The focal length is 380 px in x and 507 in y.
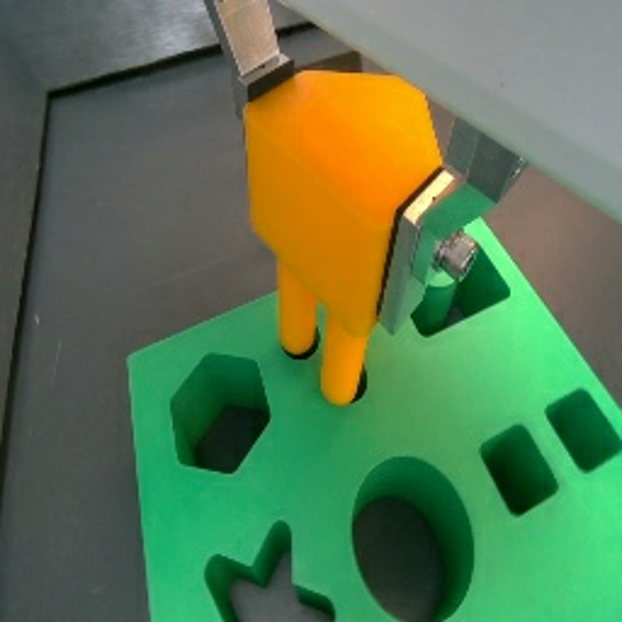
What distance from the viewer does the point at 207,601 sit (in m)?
0.157

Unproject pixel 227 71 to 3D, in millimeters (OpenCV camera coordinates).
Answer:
(-89, -211, 440)

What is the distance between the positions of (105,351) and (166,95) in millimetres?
251

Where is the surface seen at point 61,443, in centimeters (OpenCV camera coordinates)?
(-15.6, 6.3, 24.3)

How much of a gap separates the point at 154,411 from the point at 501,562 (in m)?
0.170

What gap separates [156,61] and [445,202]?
44.0 cm

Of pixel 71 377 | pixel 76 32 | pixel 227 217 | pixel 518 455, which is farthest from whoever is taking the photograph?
pixel 76 32

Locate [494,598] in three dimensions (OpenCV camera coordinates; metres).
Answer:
(0.078, 0.087, 0.153)

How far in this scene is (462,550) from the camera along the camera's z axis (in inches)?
6.90

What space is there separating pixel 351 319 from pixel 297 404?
66 mm

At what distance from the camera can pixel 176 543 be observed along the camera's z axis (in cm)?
16.8

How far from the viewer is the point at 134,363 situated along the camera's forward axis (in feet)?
0.690

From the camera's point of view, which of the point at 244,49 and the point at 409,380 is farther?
the point at 409,380

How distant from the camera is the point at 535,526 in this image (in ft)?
0.541

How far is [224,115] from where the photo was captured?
40.1 cm

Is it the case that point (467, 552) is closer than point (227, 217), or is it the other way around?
point (467, 552)

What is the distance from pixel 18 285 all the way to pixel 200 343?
0.183m

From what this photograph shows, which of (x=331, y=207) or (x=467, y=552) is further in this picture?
(x=467, y=552)

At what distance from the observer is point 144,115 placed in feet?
1.334

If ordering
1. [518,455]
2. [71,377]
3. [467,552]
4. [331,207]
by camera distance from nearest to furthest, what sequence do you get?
[331,207], [467,552], [518,455], [71,377]

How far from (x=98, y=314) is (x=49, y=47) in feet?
0.928

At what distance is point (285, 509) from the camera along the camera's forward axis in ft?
0.566

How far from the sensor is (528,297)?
21.9 cm
